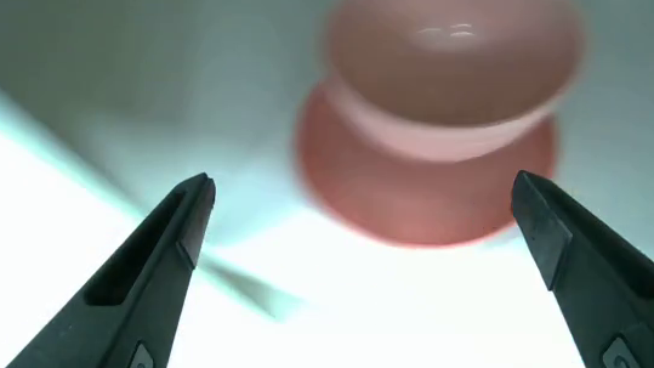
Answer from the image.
Between the surface at (612,114) and the surface at (183,5), which is nearer the lens? the surface at (612,114)
What distance separates the surface at (572,315) from the surface at (222,193)? 217 mm
Tell me: the surface at (572,315) or the surface at (175,73), which is nearer the camera? the surface at (572,315)
Distance of the surface at (239,89) from the lens? 300 mm
Distance of the surface at (239,89) relative to the surface at (183,5)? 112 mm
Camera distance of the surface at (376,265)? 225 mm
